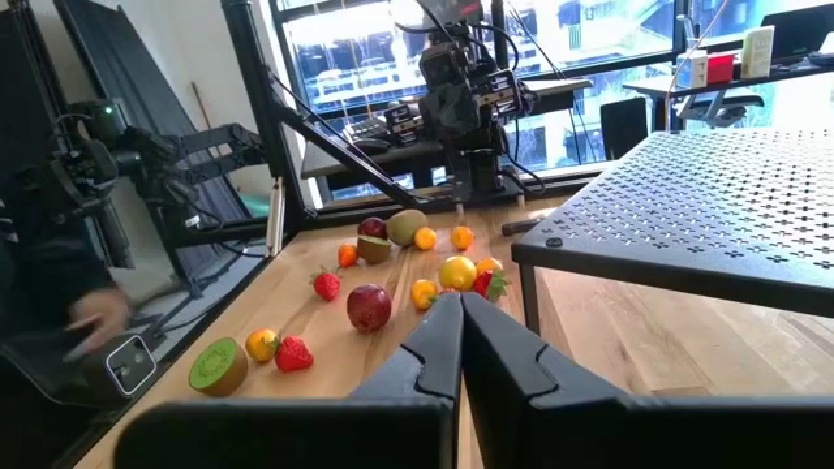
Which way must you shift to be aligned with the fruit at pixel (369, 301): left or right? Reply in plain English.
The fruit at pixel (369, 301)? left.

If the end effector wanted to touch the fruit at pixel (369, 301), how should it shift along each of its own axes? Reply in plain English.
Move the gripper 6.9 cm left, 15.6 cm down and 28.1 cm forward.

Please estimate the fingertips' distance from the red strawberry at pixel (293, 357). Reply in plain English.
Something like 32.8 cm.

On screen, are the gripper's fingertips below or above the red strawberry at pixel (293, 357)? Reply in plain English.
The gripper's fingertips appear above the red strawberry at pixel (293, 357) in the camera image.

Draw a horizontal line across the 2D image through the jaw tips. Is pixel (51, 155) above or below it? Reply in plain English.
Pixel (51, 155) appears above the jaw tips in the 2D image.

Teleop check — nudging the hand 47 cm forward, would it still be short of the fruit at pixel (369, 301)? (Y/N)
N

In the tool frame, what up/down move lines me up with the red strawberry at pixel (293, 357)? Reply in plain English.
Shift 18.8 cm down.

